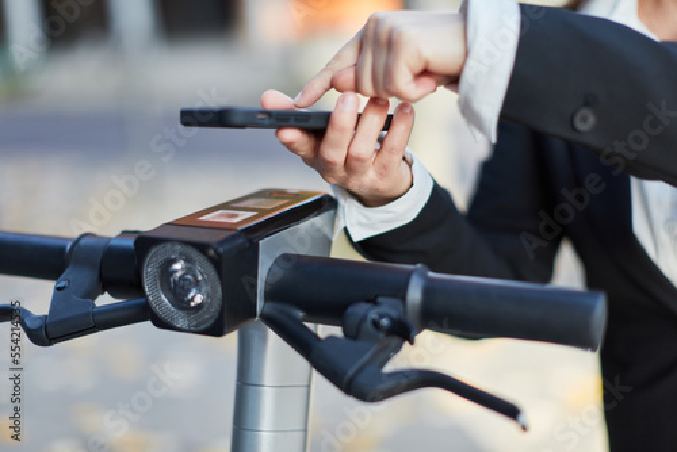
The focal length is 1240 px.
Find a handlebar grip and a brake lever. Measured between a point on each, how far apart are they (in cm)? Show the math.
Handlebar grip: at (512, 310), depth ≈ 73.6 cm
Brake lever: at (373, 355), depth ≈ 72.9 cm
Gap across the image ≈ 8.7 cm
Depth gap = 73.6 − 72.9 = 0.7 cm
Straight-line distance = √(gap across the image² + depth gap²) = √(8.7² + 0.7²) = 8.7 cm
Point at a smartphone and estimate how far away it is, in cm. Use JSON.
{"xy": [257, 118], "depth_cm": 78.8}
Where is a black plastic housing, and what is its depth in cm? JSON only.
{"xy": [236, 246], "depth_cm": 77.1}
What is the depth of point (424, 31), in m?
0.808
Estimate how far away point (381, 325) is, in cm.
74.9
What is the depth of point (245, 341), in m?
0.881
